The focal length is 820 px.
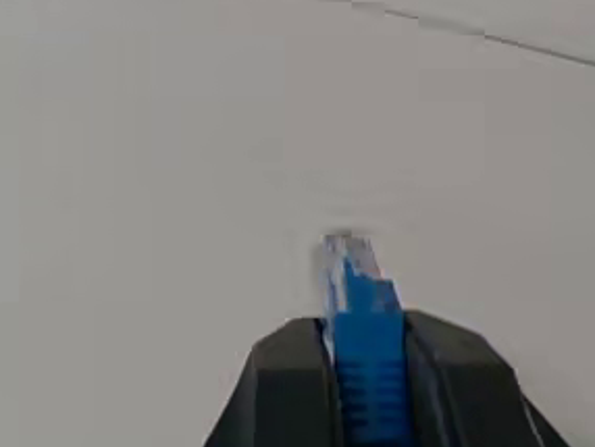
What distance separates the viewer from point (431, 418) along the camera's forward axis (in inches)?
2.89

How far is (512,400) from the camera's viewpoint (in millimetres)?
74

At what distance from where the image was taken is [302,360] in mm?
79

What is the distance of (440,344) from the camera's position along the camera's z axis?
0.082m

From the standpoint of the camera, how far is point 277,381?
0.076 metres

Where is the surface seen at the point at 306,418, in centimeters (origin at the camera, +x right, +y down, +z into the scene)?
(0.1, 1.7, 7.1)

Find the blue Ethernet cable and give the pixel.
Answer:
(363, 312)

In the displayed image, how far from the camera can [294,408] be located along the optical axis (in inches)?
2.84

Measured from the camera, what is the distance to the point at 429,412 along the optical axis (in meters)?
0.074

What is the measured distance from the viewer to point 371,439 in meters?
0.079
